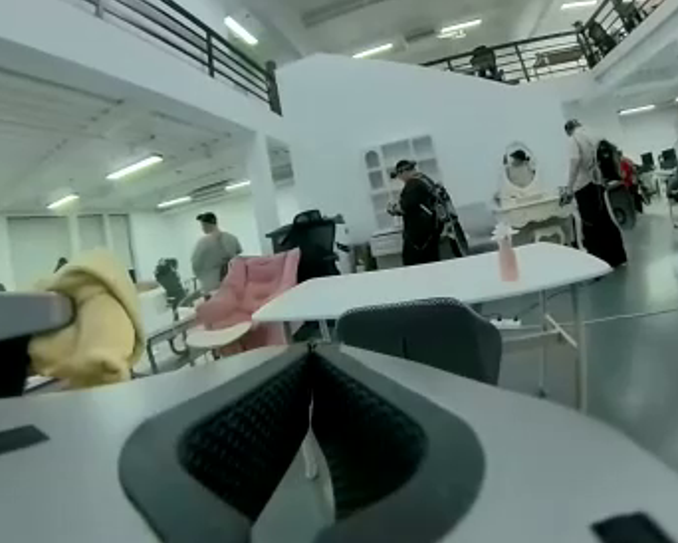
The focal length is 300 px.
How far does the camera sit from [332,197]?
4084mm

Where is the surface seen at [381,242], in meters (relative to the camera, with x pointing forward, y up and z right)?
(3.510, 0.325, 0.500)

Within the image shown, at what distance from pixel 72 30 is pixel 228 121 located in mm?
1856

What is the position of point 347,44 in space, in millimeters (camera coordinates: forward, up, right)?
(6541, 6016, 346)

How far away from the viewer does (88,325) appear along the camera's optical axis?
17.9cm

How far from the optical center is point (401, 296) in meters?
1.050

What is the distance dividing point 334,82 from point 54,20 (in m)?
3.542

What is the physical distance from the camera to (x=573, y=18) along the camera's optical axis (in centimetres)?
506.2

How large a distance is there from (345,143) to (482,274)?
3.371 m

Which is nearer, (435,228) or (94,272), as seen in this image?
(94,272)

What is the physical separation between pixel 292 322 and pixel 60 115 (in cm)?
327.0

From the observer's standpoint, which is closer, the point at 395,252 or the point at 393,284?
the point at 393,284

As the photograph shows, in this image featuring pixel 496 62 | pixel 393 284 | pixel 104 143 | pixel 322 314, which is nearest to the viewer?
pixel 322 314

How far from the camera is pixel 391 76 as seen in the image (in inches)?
140.26

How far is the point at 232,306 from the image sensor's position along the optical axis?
7.430 ft

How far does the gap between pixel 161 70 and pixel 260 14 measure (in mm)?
3204

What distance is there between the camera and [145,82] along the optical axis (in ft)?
5.821

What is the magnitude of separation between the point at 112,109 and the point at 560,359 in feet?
13.886

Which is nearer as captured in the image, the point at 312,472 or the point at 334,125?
the point at 312,472

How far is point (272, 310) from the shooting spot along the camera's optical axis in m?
1.192

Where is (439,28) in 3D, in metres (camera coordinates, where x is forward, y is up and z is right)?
(6.123, 6.260, 2.867)

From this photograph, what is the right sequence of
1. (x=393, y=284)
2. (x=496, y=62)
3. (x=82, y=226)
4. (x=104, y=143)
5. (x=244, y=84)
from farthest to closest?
(x=82, y=226), (x=496, y=62), (x=244, y=84), (x=104, y=143), (x=393, y=284)

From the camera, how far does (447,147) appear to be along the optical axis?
11.836ft
